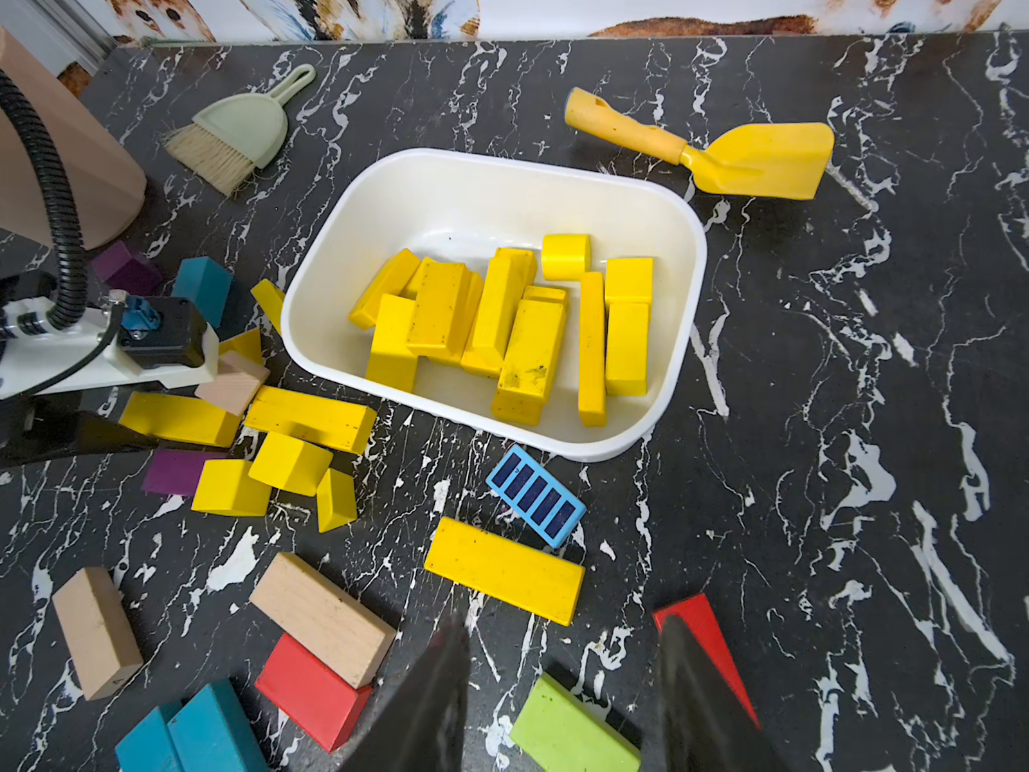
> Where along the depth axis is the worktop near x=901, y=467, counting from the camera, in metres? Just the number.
0.247
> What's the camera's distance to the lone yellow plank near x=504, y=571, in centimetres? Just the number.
24.6
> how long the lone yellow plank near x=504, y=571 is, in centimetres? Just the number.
9.0
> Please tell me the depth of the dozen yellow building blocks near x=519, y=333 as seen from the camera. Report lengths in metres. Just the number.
0.277
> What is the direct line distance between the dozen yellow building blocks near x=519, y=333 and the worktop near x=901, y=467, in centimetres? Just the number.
23.6
